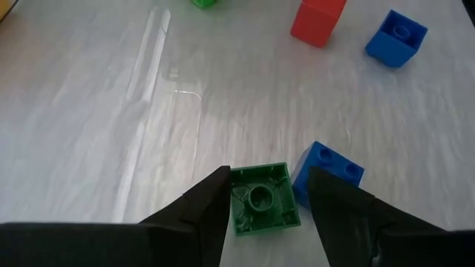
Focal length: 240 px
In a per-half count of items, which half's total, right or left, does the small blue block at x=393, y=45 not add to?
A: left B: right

A: left

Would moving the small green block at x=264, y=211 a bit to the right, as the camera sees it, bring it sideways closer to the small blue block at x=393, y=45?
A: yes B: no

A: yes

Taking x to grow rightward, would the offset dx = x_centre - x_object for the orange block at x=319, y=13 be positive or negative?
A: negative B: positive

A: negative

